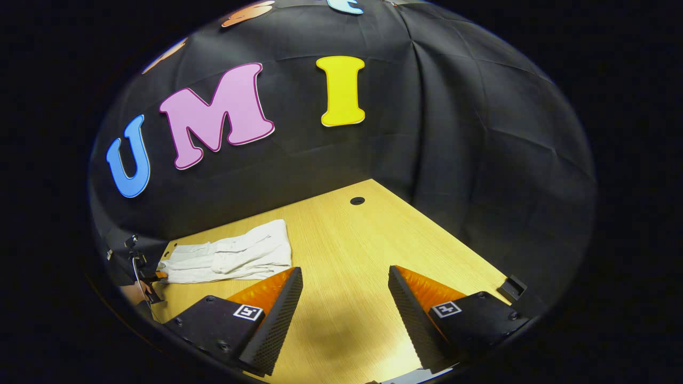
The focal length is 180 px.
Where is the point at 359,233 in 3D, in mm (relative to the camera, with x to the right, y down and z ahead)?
(52, 131, 507)

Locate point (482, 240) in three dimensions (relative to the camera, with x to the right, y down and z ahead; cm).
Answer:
(72.3, 25.9, 62.9)

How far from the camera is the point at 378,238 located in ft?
1.556

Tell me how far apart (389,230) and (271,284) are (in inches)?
17.31

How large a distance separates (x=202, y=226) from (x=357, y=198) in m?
0.709

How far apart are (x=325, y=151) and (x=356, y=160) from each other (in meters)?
0.147

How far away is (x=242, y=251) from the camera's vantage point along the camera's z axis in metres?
0.477

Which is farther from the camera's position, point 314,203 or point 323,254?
point 314,203

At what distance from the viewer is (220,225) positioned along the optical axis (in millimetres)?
597

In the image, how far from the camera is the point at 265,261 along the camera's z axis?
1.408ft

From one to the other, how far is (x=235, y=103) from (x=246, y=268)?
58.8cm

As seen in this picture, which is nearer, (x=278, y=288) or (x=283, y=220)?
(x=278, y=288)

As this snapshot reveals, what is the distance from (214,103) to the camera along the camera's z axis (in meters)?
0.347

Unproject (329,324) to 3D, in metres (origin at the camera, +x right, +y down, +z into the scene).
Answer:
(-0.026, 0.296, 0.252)

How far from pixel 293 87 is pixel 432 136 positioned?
0.622m

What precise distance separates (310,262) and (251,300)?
373mm

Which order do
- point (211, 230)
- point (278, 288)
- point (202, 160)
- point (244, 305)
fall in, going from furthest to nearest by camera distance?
point (211, 230)
point (202, 160)
point (278, 288)
point (244, 305)

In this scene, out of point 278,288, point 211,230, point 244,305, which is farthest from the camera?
point 211,230

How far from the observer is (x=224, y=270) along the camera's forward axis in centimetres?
39.4

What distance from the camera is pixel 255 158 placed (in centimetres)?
52.2

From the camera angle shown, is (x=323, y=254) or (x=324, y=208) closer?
(x=323, y=254)

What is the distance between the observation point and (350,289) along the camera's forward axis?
1.096 feet

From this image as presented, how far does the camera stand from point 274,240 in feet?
1.621
